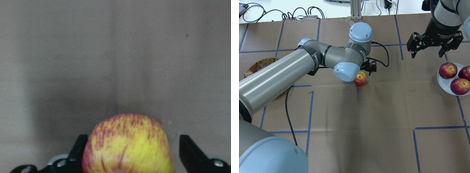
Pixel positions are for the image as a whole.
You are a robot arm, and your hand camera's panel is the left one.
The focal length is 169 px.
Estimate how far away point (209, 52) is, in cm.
14.3
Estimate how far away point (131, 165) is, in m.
0.100
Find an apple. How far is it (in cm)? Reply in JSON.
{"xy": [128, 144], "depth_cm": 10.6}
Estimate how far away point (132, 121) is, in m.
0.119
